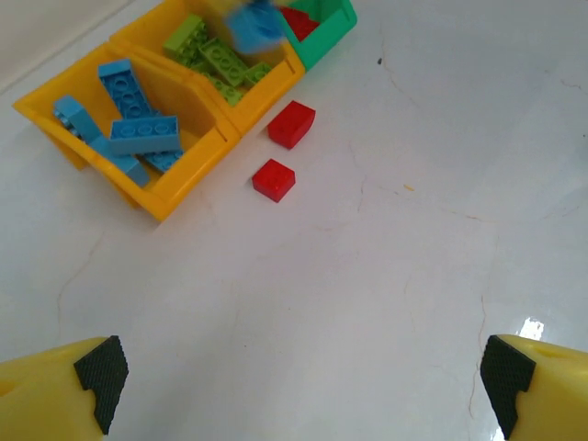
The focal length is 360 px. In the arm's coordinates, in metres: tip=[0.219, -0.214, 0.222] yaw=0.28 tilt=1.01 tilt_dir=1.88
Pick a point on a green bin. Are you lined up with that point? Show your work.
Green bin: pixel (322, 48)
Going straight down, the gripper lands at: (314, 412)
Error right in the image ≈ 0.024 m
Error up in the image ≈ 0.386 m
Image right, in the arm's axes = (cos(yaw), sin(yaw)) = (cos(0.28), sin(0.28)) = (0.961, 0.276)
Image up, in the arm's axes = (-sin(yaw), cos(yaw)) = (-0.276, 0.961)
Move = error right * image right + error up * image up = 0.024 * (0.961, 0.276) + 0.386 * (-0.276, 0.961) = (-0.083, 0.378) m
Goal = tip + move = (0.219, -0.214) + (-0.083, 0.378) = (0.136, 0.164) m
Length of the move = sqrt((-0.083)^2 + 0.378^2) = 0.387 m
Lined up (within 0.02 m)? 0.387 >= 0.02, so no
